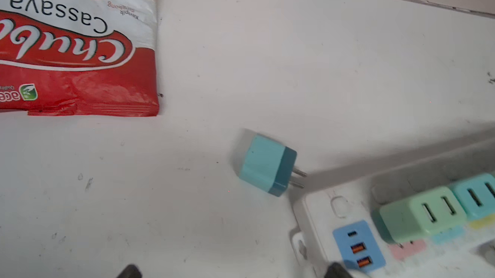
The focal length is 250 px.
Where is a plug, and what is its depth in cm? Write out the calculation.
Location: (269, 162)
Endpoints: (265, 190), (285, 146)
Size in the image = √((285 - 265)² + (190 - 146)²) = 48 px
Physical size ≈ 4.3 cm
Depth = focal length · physical size / size in the image = 250 · 4.3 / 48 = 22.4 cm
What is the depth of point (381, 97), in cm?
32.0
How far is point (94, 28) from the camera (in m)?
0.28
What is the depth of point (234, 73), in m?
0.31
